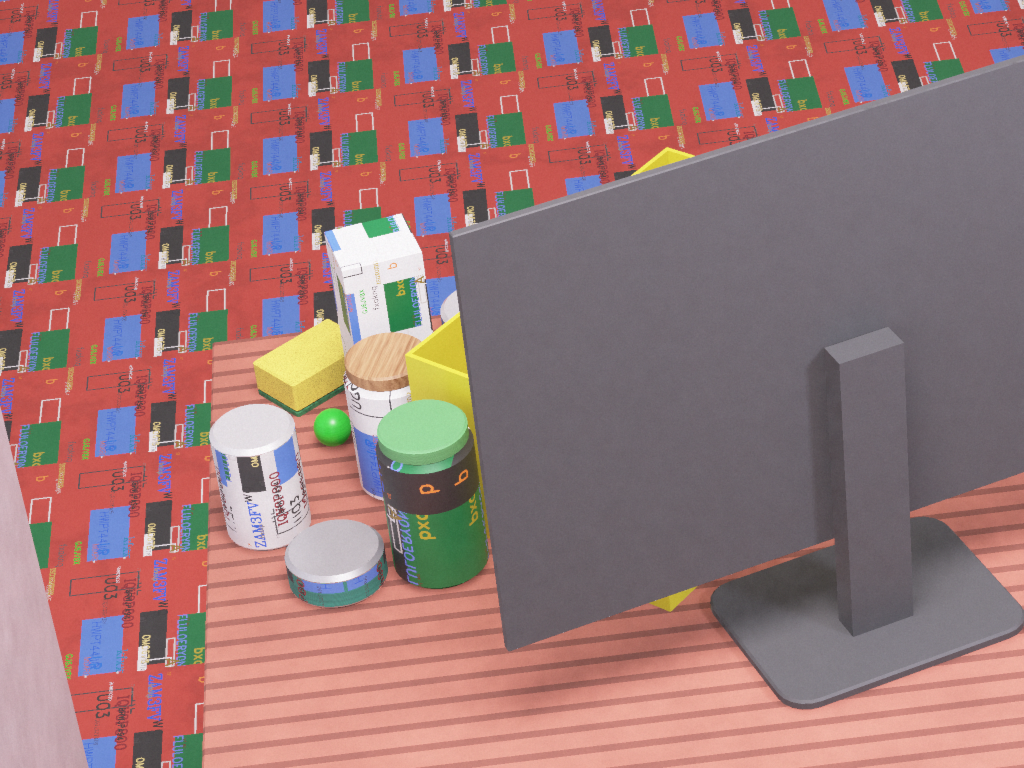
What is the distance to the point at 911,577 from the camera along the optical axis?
2475 mm

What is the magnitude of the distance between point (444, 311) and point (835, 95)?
6.573 ft

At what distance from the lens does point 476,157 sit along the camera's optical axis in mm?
4729

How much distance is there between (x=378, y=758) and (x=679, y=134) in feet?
7.908

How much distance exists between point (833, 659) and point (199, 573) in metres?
1.630

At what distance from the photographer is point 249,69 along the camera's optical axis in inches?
198.03

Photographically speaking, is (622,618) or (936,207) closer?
(936,207)

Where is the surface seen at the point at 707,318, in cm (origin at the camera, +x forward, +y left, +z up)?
(229.2, -14.5, 4.9)

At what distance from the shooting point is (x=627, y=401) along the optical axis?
2.303 m

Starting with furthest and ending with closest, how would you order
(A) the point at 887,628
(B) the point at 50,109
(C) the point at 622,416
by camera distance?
(B) the point at 50,109 → (A) the point at 887,628 → (C) the point at 622,416

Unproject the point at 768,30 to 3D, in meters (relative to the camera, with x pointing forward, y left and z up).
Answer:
(4.959, -0.413, 0.569)

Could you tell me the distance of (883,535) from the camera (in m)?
2.439

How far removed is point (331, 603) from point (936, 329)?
57.0 centimetres

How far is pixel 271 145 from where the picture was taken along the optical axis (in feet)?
15.822

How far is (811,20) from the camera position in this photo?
16.310ft

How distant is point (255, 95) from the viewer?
4958mm

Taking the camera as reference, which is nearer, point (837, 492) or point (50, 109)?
point (837, 492)

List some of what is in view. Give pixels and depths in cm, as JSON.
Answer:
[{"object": "jar", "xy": [432, 494], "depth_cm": 254.0}, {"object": "can", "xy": [260, 476], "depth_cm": 262.1}]
